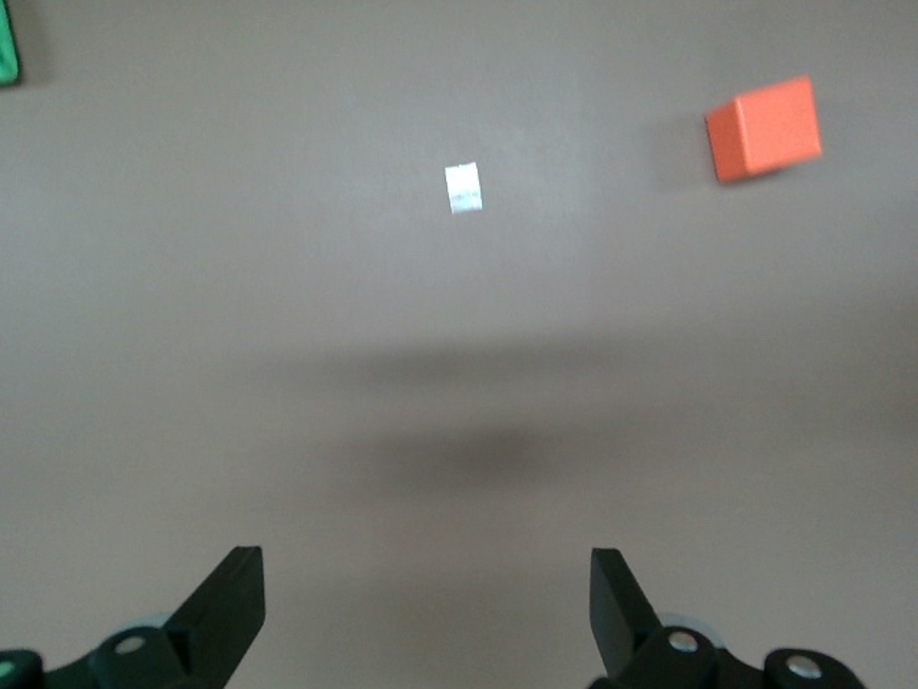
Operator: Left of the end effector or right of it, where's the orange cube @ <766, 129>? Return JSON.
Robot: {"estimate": "right"}
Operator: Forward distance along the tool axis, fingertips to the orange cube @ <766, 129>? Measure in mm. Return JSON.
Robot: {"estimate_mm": 213}
